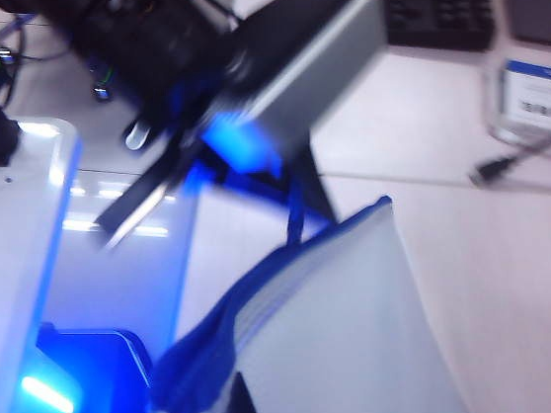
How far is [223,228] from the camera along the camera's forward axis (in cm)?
44.1

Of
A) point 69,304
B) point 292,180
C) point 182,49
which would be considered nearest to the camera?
point 182,49

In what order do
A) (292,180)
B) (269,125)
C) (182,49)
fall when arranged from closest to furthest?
(269,125) < (182,49) < (292,180)

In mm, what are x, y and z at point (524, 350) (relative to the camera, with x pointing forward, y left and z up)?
(397, -218, -125)

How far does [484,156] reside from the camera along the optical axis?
1.628ft

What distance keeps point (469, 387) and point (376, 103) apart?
1.024 feet

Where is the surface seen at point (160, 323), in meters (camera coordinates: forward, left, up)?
(1.237, 0.317, -0.323)

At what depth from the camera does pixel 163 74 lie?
7.58 inches

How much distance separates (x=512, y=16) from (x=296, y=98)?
60.3 cm

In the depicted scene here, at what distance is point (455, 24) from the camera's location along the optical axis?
54.7cm

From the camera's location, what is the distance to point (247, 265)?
0.425 meters

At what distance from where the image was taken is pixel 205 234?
0.437 m

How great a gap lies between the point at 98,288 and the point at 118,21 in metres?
1.217

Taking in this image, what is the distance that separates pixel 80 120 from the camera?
152.3 centimetres

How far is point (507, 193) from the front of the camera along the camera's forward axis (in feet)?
1.557

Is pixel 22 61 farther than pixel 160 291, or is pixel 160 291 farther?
pixel 22 61

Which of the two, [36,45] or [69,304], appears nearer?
[69,304]

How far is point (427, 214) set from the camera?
1.503 feet

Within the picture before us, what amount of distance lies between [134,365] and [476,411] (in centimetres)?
85.3

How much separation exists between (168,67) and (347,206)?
0.299m

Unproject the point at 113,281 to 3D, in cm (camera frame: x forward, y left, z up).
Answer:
(129.1, 46.8, -21.5)
